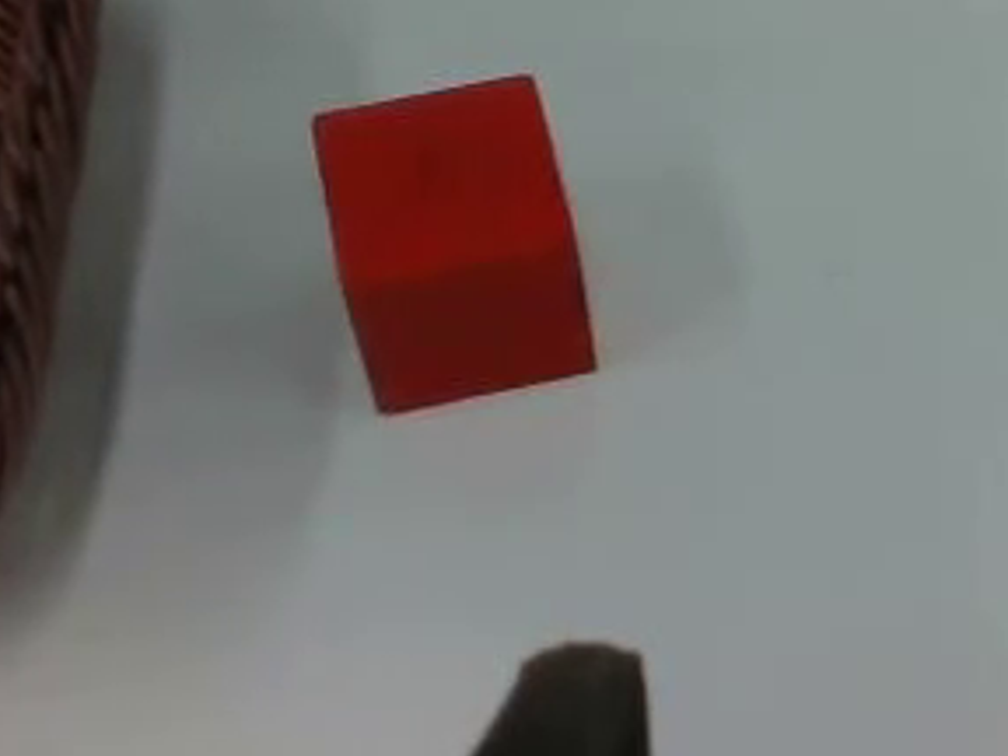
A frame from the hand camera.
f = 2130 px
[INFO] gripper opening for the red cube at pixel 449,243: 0.049 m
